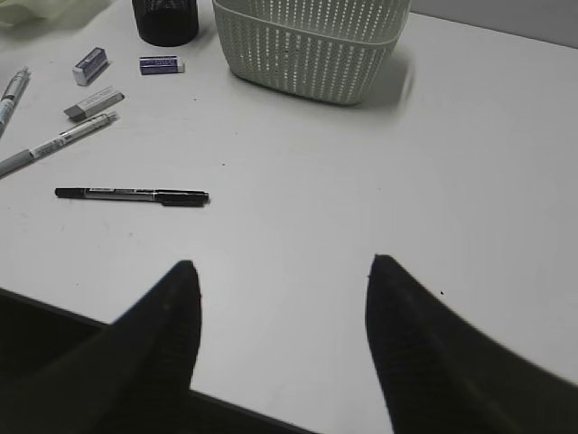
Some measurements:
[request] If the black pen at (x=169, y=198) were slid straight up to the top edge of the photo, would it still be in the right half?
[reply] no
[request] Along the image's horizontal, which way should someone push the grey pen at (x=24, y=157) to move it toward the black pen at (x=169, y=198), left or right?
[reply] right
